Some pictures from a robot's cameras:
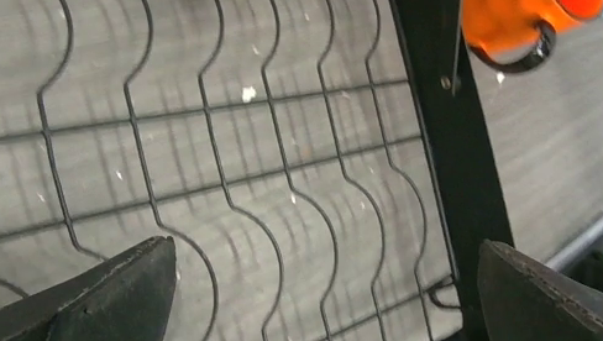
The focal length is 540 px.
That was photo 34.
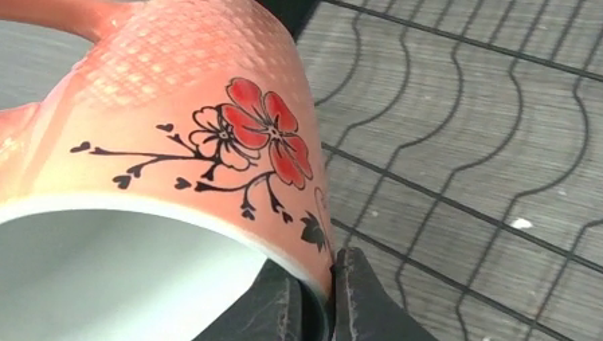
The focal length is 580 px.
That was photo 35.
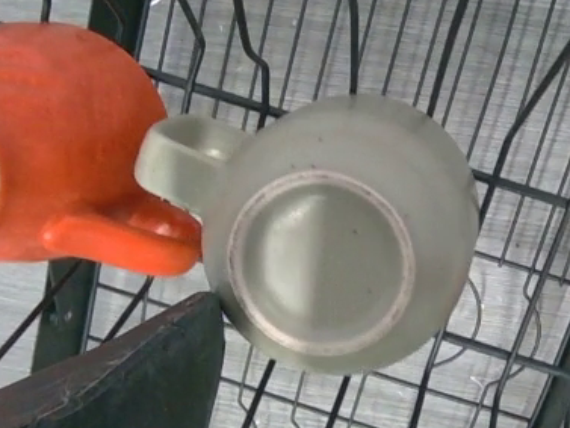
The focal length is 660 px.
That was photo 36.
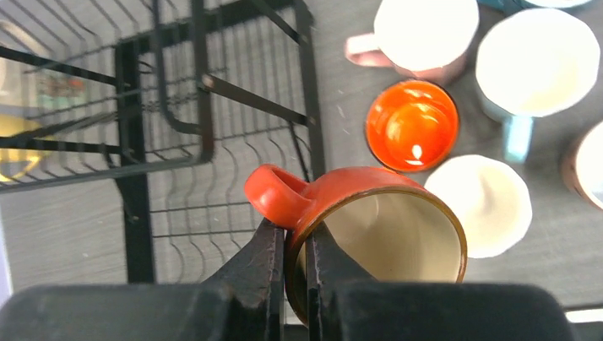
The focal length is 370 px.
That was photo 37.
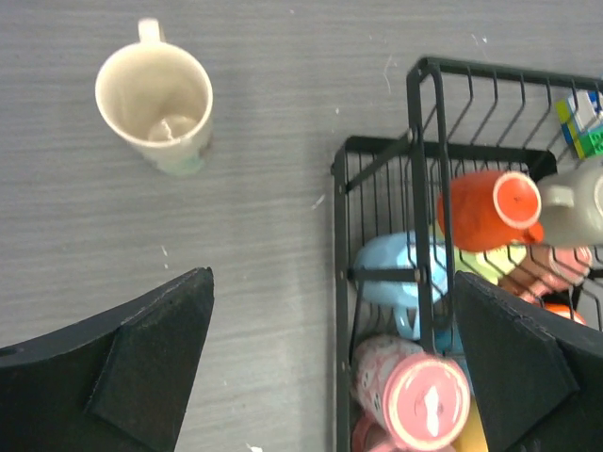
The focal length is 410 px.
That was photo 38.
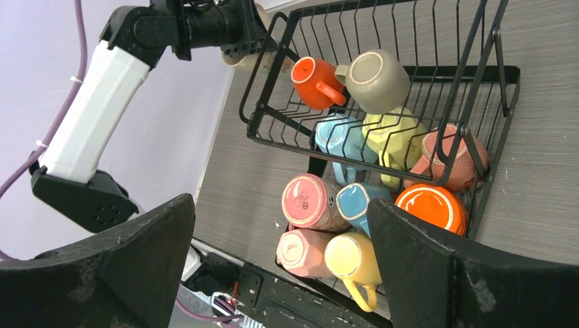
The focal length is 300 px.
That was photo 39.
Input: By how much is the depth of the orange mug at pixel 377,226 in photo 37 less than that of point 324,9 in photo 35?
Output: 22.9 cm
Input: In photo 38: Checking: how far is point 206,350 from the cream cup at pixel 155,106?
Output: 27.2 cm
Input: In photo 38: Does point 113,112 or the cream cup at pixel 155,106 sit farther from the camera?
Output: the cream cup at pixel 155,106
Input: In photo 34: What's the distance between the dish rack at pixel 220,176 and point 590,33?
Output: 41.4 cm
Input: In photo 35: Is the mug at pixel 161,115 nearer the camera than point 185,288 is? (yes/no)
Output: yes
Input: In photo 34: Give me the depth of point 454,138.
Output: 31.3 cm
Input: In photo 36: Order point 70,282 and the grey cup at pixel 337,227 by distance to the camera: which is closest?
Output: the grey cup at pixel 337,227
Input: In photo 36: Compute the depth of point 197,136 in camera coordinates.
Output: 15.8 cm
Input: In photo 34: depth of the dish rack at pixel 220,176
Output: 28.3 cm
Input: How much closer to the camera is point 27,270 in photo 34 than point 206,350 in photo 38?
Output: 23.2 cm
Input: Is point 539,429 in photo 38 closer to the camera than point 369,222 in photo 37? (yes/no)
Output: yes
